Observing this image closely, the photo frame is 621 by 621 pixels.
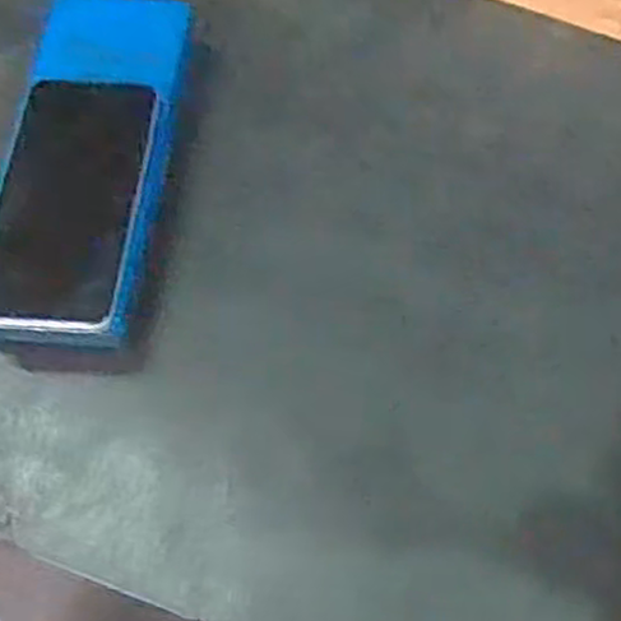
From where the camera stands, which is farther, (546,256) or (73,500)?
(546,256)

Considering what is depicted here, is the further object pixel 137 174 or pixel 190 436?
pixel 137 174

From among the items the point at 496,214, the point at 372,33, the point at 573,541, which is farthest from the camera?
the point at 372,33

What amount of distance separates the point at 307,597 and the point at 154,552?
0.079m

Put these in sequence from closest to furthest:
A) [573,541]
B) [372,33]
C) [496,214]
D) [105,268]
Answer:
[573,541] < [105,268] < [496,214] < [372,33]

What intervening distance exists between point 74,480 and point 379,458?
0.517 ft

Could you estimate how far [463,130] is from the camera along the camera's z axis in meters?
0.611

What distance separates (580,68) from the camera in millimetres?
643

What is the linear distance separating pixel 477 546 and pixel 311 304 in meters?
0.162

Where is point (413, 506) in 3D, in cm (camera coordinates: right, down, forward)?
(5.4, 10.2, 48.0)

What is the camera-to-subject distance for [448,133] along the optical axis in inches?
23.95

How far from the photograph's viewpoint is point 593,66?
642 millimetres

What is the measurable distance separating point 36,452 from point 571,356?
0.948 feet

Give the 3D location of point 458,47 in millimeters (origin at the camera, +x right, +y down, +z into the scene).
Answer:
(100, -175, 646)

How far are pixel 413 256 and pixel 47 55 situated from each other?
0.847 feet

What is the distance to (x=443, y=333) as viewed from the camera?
20.72 inches

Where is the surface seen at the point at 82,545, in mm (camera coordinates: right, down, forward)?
(-113, 117, 468)

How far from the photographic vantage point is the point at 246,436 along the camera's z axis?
490 mm

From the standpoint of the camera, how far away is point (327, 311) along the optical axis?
0.530 m

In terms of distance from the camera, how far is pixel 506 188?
58.5cm

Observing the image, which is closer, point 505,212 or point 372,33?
point 505,212

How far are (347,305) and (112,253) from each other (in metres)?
0.130

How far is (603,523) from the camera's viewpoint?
0.459 meters
